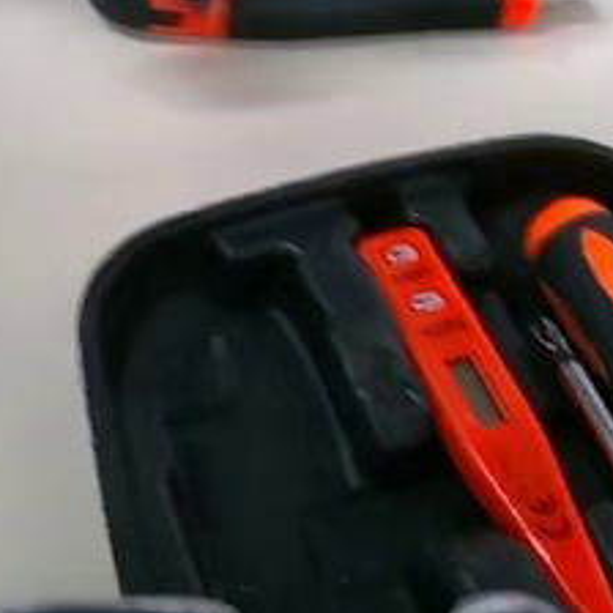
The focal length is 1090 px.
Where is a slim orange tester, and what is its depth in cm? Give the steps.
Location: (491, 463)
Endpoints: (452, 457), (535, 415)
Span in the image = sqrt((535 - 452)^2 + (457 - 415)^2) = 93 px
Real span: about 1.8 cm
Depth = focal length * real span / span in the image = 1090 * 1.8 / 93 = 21.1 cm
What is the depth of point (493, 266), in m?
0.24
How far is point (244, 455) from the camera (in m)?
0.21
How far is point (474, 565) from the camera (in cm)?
18.8
